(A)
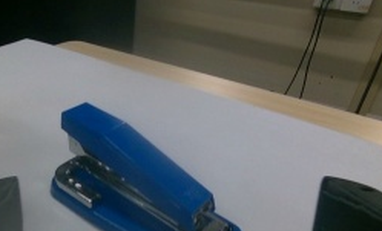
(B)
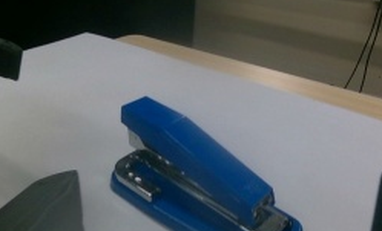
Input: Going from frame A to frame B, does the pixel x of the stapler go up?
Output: yes
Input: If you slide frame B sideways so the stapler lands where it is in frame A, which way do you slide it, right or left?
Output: left
